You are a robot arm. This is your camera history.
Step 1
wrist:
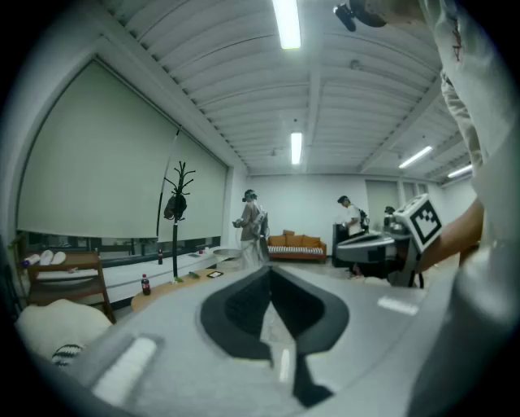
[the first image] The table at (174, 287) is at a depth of 78 cm.
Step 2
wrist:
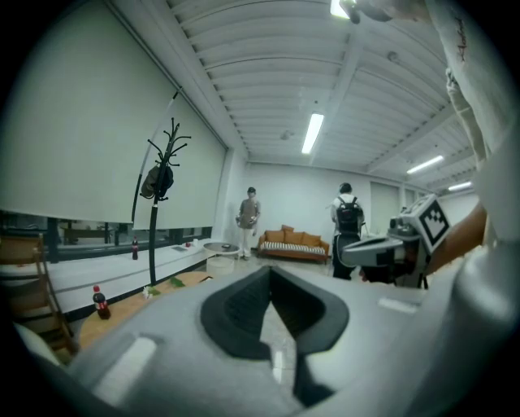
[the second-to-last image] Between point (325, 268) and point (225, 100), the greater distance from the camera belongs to point (325, 268).
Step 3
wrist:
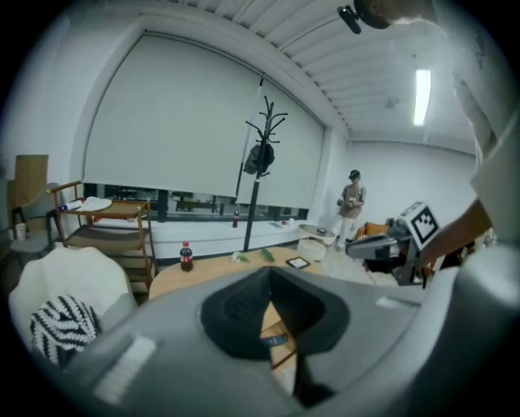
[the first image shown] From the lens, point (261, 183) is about 402 cm away.
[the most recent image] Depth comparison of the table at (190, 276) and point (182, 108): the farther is point (182, 108).
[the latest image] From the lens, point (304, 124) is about 193 cm away.
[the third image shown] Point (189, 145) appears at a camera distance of 105 cm.
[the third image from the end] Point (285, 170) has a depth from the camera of 382 cm.
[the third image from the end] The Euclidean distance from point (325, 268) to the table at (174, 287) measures 283 cm.
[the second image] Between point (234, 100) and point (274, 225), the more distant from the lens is point (274, 225).
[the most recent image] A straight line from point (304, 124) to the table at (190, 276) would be 254 cm long.
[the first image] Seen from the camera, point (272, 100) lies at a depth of 158 cm.
